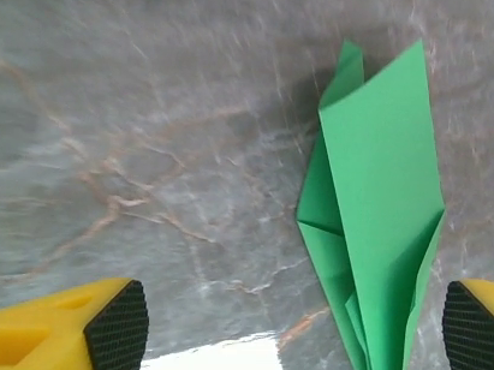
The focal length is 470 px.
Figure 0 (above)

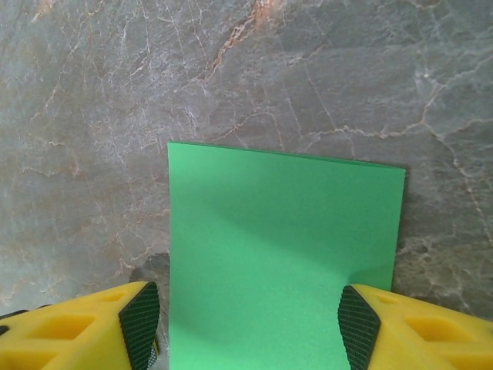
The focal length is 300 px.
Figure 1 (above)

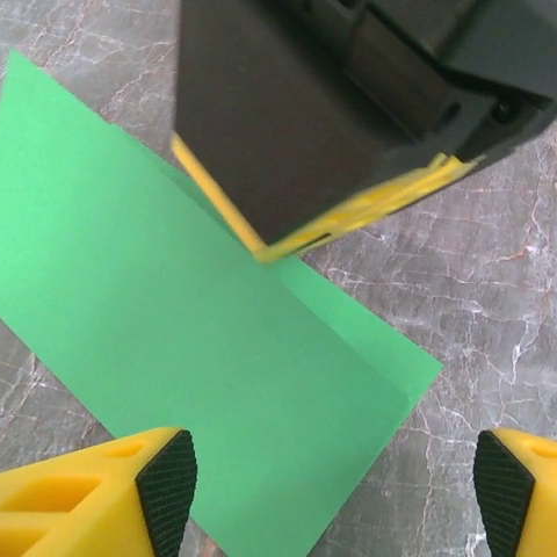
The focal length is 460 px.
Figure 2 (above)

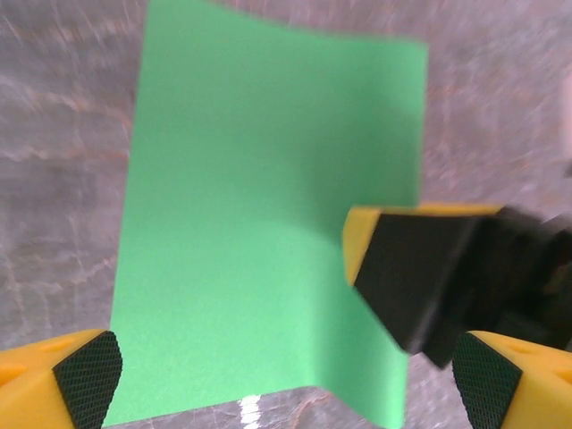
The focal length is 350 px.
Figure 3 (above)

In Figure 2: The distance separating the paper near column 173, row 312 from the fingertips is 0.105m.
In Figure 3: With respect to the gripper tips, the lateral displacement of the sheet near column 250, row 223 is 0.018m left.
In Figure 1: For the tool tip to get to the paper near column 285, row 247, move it 0.012m right, 0.008m up and 0.014m forward.
